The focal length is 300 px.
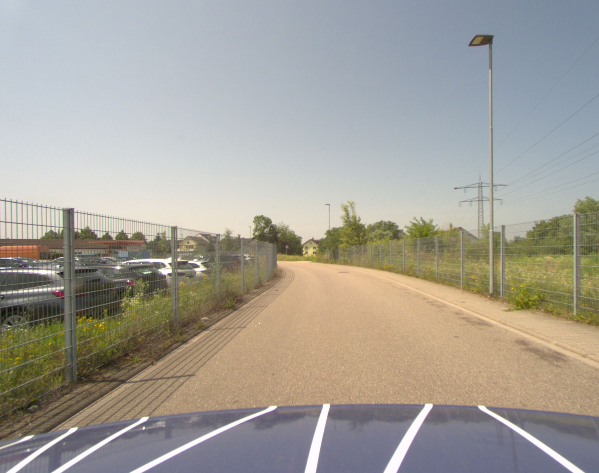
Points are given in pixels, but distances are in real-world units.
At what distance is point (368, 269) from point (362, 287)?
39.3ft

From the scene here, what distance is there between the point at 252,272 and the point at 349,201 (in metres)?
23.8

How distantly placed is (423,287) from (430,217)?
786 inches

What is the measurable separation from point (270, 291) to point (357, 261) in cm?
1733

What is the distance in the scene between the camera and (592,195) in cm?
3298

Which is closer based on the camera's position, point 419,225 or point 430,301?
point 430,301

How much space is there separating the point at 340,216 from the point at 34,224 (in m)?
32.0

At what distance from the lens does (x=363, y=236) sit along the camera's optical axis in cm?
3459

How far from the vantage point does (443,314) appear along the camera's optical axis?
7.14 m

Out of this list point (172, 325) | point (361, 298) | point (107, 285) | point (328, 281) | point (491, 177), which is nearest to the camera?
point (107, 285)

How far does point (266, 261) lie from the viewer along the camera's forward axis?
1582 cm

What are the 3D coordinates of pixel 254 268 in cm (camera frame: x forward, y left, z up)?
(1301, 184, -136)

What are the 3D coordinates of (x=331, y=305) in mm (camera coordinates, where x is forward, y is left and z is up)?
(9057, -1025, -2101)

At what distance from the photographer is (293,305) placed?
9520 millimetres

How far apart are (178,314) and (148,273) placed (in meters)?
1.36

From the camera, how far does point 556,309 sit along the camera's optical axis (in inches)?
237

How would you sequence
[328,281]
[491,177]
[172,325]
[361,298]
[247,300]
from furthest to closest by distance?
[328,281] > [247,300] > [361,298] > [491,177] > [172,325]

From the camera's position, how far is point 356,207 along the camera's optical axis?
34.3 metres

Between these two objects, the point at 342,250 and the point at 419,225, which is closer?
the point at 419,225

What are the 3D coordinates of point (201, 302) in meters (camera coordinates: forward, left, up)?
(7.89, 2.45, -1.70)

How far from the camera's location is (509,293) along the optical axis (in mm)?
7836

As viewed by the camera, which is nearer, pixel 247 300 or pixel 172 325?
pixel 172 325

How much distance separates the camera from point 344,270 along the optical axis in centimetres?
2495
